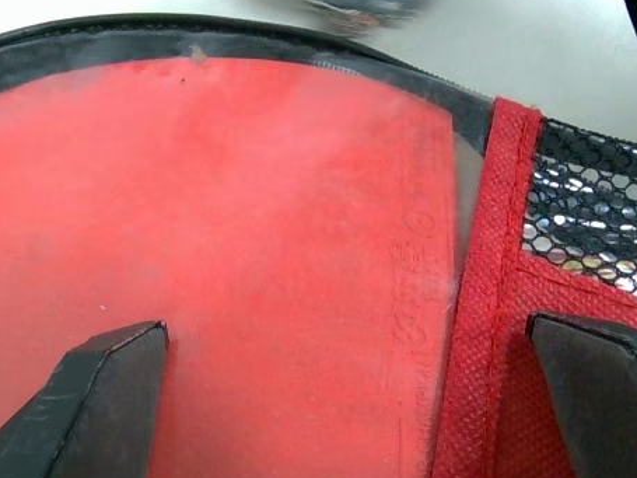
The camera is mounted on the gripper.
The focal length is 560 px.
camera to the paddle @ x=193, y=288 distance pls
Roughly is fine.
The estimated depth of the paddle @ x=193, y=288 from the camera is 11 centimetres.
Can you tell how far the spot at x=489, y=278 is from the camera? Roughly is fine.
Looking through the camera, the spot at x=489, y=278 is about 11 centimetres away.
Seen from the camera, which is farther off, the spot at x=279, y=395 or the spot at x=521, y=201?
Of the spot at x=279, y=395 and the spot at x=521, y=201, the one sitting further away is the spot at x=521, y=201.
